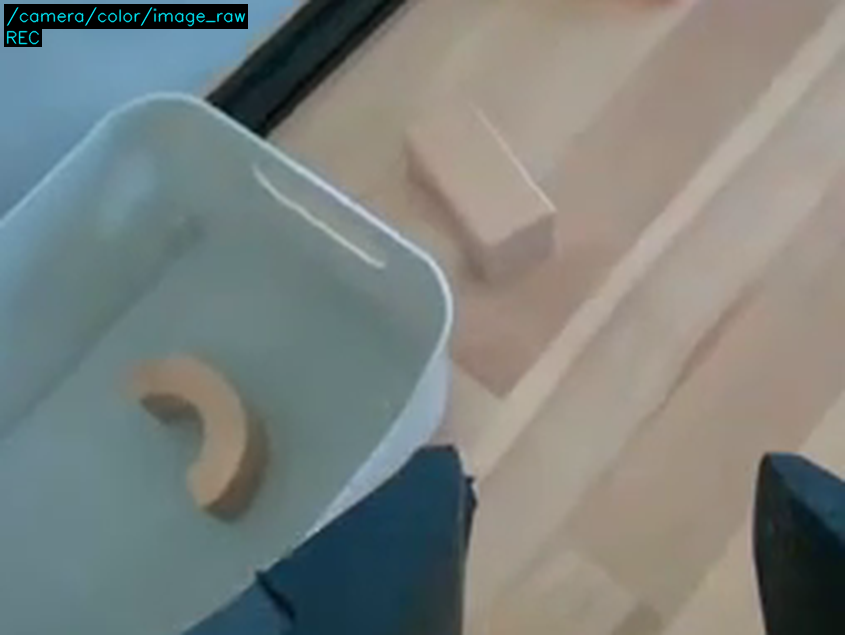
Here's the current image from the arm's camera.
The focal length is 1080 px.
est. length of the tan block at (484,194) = 3 in
